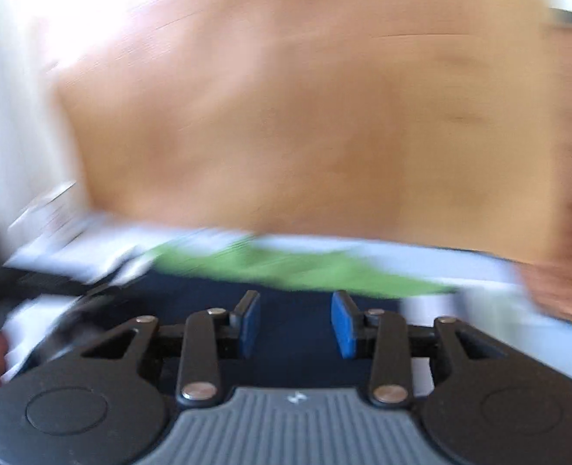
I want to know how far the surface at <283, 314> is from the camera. Approximately 9.3 inches
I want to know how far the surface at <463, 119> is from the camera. Approximately 10.1 inches
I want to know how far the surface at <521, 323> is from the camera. Approximately 8.1 inches
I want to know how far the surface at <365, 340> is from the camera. Approximately 3.5 inches
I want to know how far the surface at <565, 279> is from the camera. Approximately 8.6 inches
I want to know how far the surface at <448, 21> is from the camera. Approximately 8.6 inches
